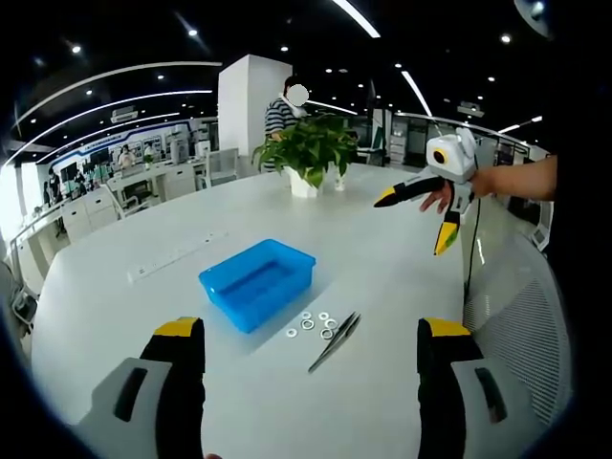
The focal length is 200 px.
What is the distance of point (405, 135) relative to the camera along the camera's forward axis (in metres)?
4.965

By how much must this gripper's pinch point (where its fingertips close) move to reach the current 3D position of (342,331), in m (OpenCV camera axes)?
(0.043, 0.086, 0.145)

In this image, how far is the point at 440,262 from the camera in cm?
40.1

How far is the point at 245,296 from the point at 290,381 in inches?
6.61

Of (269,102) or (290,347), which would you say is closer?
(290,347)

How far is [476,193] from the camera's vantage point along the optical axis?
0.244 metres

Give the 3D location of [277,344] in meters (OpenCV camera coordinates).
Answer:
(-0.043, 0.155, 0.240)

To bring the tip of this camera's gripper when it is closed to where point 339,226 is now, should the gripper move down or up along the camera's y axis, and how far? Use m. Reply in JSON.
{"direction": "up", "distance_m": 0.070}

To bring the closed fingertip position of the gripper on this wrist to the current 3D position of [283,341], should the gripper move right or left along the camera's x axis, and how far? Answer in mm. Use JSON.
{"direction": "left", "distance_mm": 40}

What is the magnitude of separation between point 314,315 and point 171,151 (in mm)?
3493

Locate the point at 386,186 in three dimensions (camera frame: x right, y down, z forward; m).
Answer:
(0.420, -0.235, 1.032)

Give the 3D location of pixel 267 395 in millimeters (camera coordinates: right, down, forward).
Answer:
(-49, 189, 170)

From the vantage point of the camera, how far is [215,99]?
165.31 inches

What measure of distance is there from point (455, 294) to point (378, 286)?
0.539ft

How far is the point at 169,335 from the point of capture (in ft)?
0.233

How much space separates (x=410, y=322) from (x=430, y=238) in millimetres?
329

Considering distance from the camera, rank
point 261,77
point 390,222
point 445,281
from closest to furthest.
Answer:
1. point 445,281
2. point 390,222
3. point 261,77

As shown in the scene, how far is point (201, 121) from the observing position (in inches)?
185.44

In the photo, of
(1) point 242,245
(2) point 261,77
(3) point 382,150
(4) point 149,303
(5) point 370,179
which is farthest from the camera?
(2) point 261,77

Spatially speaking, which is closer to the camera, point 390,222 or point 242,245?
point 242,245

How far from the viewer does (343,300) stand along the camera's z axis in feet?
1.042

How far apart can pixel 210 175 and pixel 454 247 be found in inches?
100.43

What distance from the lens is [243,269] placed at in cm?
35.8

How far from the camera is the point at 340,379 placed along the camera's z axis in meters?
0.192

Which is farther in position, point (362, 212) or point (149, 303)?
point (362, 212)

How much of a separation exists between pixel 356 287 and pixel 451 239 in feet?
0.608

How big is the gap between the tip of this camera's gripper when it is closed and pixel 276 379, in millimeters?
149
